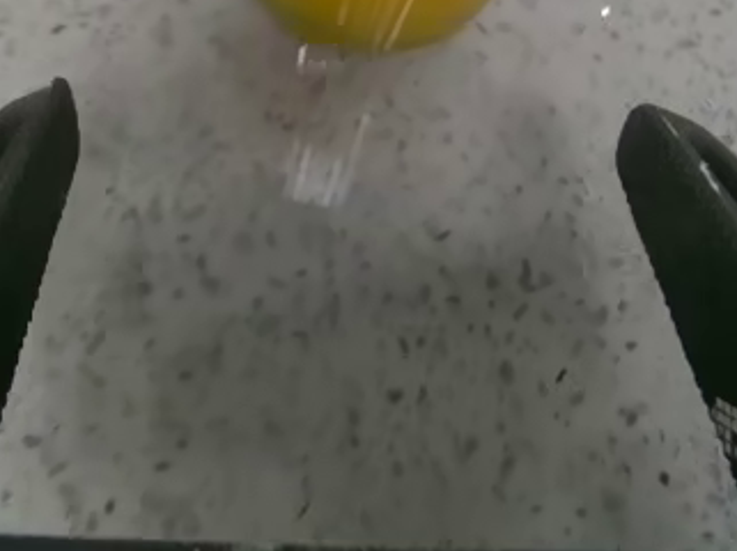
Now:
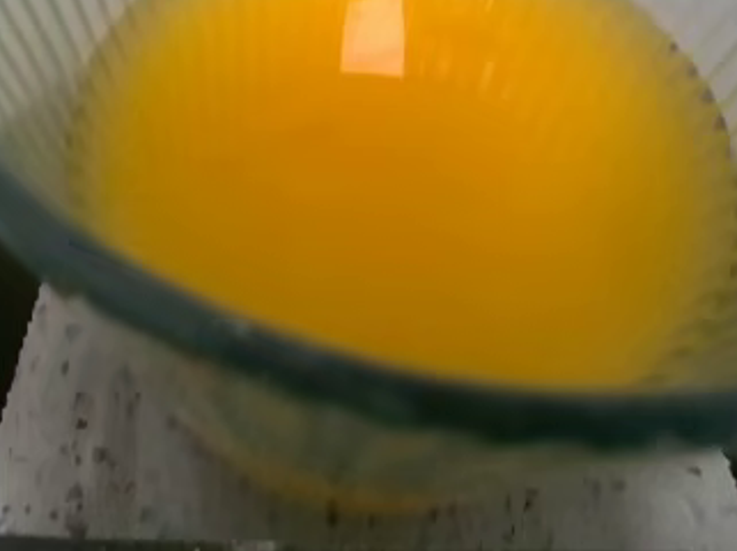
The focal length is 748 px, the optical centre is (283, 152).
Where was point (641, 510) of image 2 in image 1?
[555, 72]
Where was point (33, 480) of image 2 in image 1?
[136, 8]
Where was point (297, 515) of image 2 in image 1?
[317, 48]
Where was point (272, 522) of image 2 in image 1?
[300, 50]
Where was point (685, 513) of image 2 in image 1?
[584, 77]
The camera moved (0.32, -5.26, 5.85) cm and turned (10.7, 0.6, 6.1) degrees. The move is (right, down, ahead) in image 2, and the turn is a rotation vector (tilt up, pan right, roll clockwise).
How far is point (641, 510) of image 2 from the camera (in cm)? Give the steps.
In image 1: (555, 72)
Lens distortion: small
Without the rotation = (555, 72) rotated by (-10.7, -0.6, -6.1) degrees = (542, 184)
Shift in y = 184 - 510 = -326 px
Pixels from centre = 184 - 152 = 32 px
Depth = (focal length * move down - pixels from centre * move ahead) / shift = (748 * (-5.26) - 32 * 5.85) / (-326) = (-3934.48 - 187.2) / (-326) = -4121.68 / (-326) = 12.6 cm
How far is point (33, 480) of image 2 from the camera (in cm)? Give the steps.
In image 1: (136, 8)
Lens distortion: small
Without the rotation = (136, 8) rotated by (-10.7, -0.6, -6.1) degrees = (123, 166)
Shift in y = 166 - 480 = -314 px
Pixels from centre = 166 - 152 = 14 px
Depth = (focal length * move down - pixels from centre * move ahead) / shift = (748 * (-5.26) - 14 * 5.85) / (-314) = (-3934.48 - 81.9) / (-314) = -4016.38 / (-314) = 12.8 cm
